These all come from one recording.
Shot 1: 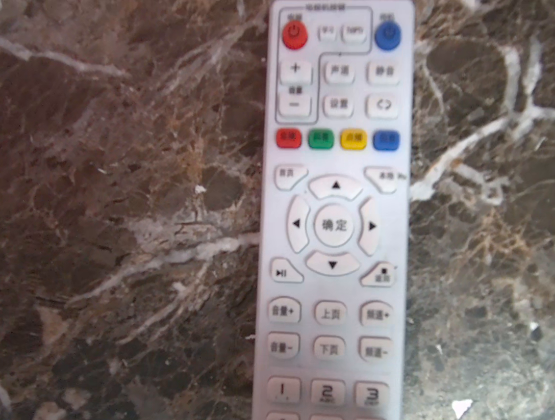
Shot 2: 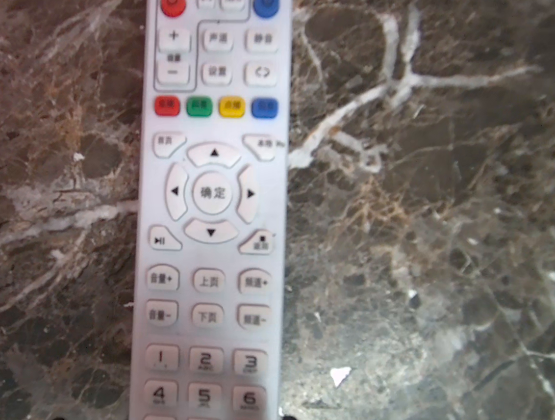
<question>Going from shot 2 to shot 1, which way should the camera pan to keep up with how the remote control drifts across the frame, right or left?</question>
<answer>Right.</answer>
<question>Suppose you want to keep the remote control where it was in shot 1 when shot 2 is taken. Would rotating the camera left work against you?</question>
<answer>No.</answer>
